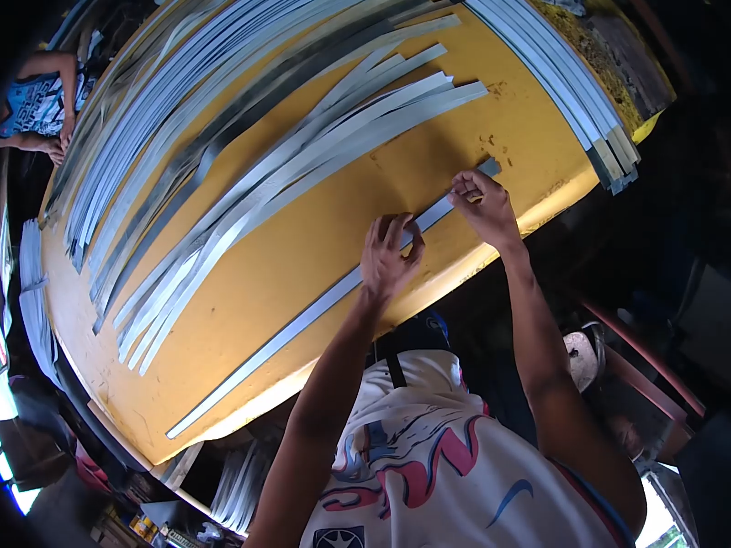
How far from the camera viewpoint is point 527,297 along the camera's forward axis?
34.9 centimetres

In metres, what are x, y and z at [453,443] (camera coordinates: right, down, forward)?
(0.093, 0.184, 0.255)

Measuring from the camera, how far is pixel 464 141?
42.4 cm

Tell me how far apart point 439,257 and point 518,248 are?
148 mm

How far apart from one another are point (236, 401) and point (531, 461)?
63.0cm

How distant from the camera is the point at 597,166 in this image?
39.6 cm

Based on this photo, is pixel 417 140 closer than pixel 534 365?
No

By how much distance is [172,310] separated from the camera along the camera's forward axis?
21.09 inches

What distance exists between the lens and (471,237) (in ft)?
1.491

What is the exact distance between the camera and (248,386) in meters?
0.569

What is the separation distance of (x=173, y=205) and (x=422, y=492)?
2.148ft

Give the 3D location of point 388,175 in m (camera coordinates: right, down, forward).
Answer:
(0.037, -0.166, 0.450)

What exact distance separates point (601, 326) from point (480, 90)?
955mm

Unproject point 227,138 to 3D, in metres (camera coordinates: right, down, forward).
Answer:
(-0.251, -0.244, 0.420)

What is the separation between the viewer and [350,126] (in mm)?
424

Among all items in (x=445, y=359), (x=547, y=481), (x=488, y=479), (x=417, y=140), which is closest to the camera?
(x=547, y=481)

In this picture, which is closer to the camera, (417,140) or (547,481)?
(547,481)

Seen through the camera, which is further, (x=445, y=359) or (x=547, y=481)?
(x=445, y=359)

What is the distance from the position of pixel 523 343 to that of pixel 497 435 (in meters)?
0.171

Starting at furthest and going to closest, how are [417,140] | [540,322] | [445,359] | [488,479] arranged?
[445,359]
[417,140]
[540,322]
[488,479]

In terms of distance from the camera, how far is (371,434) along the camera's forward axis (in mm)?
352

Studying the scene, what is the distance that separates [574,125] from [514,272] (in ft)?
1.184

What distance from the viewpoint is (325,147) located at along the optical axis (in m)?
0.438
